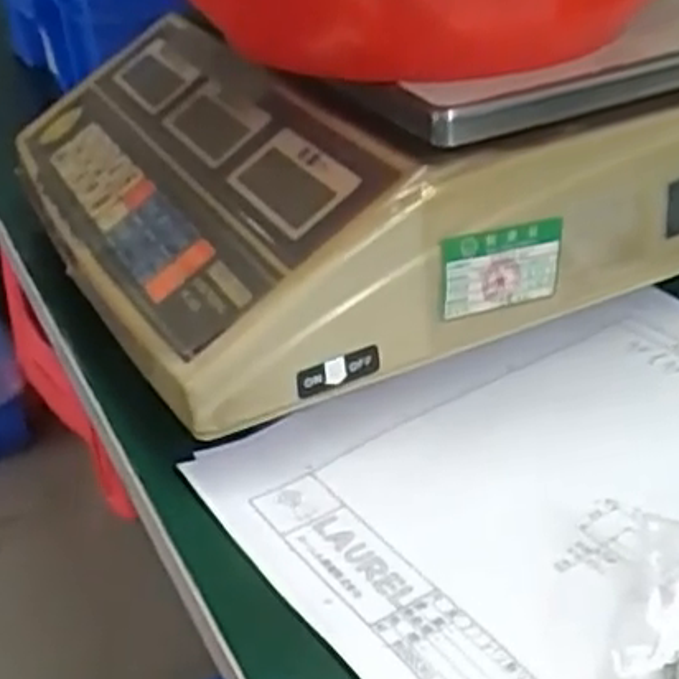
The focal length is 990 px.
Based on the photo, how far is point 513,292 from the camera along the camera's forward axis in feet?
1.124

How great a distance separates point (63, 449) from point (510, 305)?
1.114 metres

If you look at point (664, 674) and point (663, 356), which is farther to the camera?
point (663, 356)

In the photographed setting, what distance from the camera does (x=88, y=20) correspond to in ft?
1.611

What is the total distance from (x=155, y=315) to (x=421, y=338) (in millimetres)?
90

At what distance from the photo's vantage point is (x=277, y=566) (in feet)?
0.982

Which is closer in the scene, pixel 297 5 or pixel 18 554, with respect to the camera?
pixel 297 5

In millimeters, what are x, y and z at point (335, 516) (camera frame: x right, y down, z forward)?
(-1, 56, 316)

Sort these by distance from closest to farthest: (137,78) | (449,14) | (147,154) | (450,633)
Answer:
(450,633) < (449,14) < (147,154) < (137,78)

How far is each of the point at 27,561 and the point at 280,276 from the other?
45.19 inches

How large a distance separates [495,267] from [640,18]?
111 mm

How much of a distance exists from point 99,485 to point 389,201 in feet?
3.586

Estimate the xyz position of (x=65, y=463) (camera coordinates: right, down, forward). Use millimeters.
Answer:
(-372, 168, 1359)

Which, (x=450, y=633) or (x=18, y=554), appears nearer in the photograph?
(x=450, y=633)

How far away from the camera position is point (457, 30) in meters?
0.319

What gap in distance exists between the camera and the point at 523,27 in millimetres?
325

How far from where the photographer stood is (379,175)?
0.323 m

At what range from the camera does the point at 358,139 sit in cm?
34.2

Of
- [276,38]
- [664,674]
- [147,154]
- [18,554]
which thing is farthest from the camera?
[18,554]

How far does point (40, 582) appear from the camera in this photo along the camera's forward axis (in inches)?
52.49

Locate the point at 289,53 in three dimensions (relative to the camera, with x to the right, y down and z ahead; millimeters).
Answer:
(-18, -104, 357)

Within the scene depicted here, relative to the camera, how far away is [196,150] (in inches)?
15.56

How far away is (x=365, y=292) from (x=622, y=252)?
0.345ft
